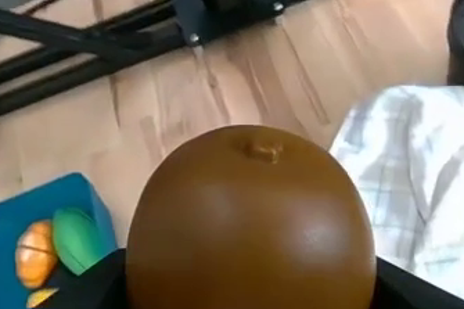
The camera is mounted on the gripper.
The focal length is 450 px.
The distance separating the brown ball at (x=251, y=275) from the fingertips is 3.7 centimetres.
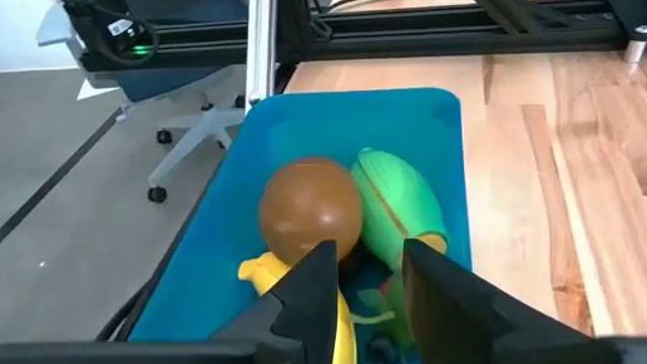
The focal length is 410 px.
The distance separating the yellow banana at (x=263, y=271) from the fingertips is 11.4 centimetres.
